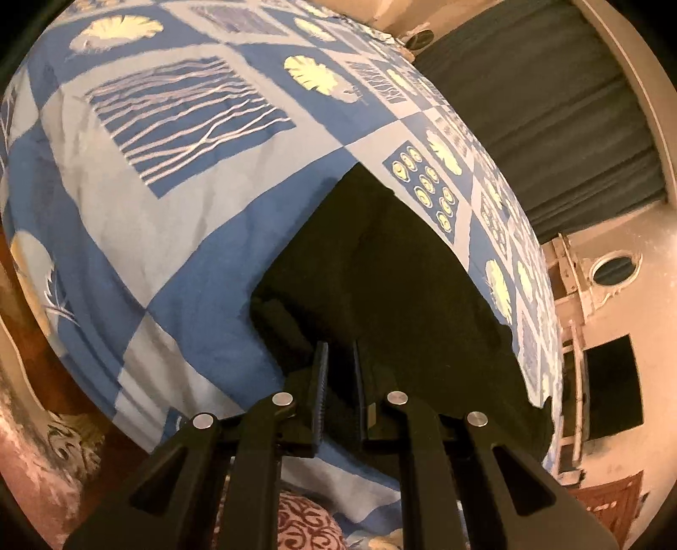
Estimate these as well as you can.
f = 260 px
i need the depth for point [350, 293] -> 16 centimetres
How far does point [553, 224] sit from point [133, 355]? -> 365 centimetres
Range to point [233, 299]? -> 13 centimetres
